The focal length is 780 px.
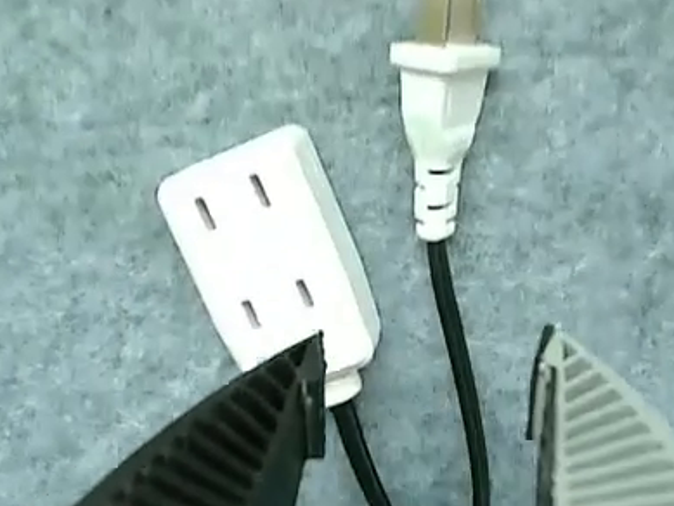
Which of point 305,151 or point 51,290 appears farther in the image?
point 51,290

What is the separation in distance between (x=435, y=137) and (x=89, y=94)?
0.075 m

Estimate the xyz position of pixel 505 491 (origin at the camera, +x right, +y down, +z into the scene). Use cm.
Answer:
(3.9, 5.5, 18.0)

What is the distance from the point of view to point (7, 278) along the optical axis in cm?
17.8

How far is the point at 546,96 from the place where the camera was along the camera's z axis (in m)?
0.163

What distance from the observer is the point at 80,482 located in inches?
7.34

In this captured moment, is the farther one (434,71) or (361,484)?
(361,484)

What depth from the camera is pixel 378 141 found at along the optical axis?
167 millimetres

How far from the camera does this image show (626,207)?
0.545 ft

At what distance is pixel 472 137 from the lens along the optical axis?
0.164 meters

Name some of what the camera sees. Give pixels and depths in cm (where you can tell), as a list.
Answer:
- white two-prong plug [444, 92]: 15.2 cm
- white outlet socket block [265, 253]: 15.2 cm
- black cord [461, 369]

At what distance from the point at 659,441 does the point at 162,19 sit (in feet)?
0.412

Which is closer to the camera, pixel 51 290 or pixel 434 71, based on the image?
pixel 434 71

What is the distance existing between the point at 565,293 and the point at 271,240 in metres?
0.067

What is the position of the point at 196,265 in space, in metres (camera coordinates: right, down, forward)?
(-0.028, 0.003, 0.155)

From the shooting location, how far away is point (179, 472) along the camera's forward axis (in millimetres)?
97

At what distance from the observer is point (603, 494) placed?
0.288 ft
